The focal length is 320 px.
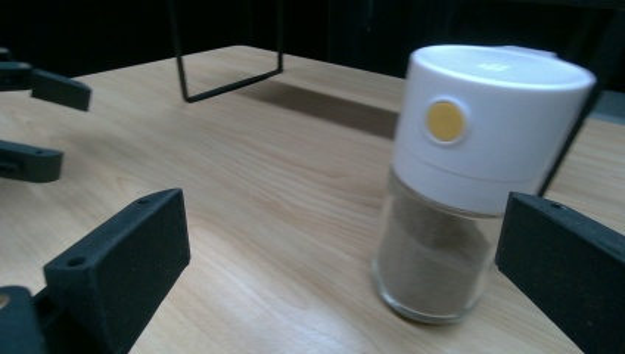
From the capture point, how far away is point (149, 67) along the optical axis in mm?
703

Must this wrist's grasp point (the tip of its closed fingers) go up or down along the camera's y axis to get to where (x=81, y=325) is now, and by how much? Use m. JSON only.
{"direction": "down", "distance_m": 0.020}

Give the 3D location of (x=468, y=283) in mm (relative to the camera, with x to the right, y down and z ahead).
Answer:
(99, 68, 203)

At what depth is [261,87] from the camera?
62.1 cm

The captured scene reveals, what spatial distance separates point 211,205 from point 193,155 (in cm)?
10.6

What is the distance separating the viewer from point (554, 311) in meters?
0.076

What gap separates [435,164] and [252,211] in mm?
188

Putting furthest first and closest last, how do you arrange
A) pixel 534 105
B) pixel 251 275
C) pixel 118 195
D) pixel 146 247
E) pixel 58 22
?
1. pixel 58 22
2. pixel 118 195
3. pixel 251 275
4. pixel 534 105
5. pixel 146 247

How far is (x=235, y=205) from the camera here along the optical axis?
0.315 meters

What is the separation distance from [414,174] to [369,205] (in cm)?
14.4

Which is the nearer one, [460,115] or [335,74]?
[460,115]

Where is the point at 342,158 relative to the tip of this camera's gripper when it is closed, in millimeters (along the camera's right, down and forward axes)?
(30, -29, 292)

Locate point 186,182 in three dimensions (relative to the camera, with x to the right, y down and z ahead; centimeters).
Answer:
(-13.5, 0.6, 34.5)

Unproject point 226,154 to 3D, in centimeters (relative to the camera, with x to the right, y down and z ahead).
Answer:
(-10.7, -2.8, 40.0)

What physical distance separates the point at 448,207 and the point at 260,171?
0.236m

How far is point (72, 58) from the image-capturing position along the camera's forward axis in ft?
3.323

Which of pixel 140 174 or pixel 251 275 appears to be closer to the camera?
pixel 251 275

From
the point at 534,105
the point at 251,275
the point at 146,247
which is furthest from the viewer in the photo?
the point at 251,275

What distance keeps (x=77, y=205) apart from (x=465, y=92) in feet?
1.110

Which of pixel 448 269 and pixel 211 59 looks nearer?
pixel 448 269

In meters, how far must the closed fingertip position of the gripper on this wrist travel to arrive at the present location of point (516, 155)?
0.102

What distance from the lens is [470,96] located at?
0.151m

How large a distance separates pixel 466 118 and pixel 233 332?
186 millimetres

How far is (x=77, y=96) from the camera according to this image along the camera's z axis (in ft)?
1.094

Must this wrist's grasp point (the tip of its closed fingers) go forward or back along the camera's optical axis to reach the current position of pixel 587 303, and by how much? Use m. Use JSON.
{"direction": "back", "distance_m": 0.044}

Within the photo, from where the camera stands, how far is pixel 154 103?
525 mm

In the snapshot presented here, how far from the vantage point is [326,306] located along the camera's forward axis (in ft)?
0.736
